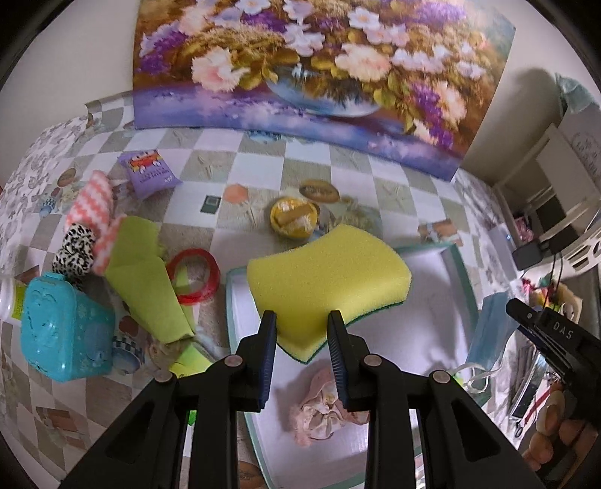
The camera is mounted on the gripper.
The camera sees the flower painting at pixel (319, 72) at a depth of 0.239 m.
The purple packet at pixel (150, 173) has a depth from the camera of 0.219 m.
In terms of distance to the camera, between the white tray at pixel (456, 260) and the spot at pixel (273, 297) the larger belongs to the white tray at pixel (456, 260).
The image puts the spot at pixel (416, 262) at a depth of 0.270 m.
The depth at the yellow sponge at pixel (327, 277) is 0.129 m.
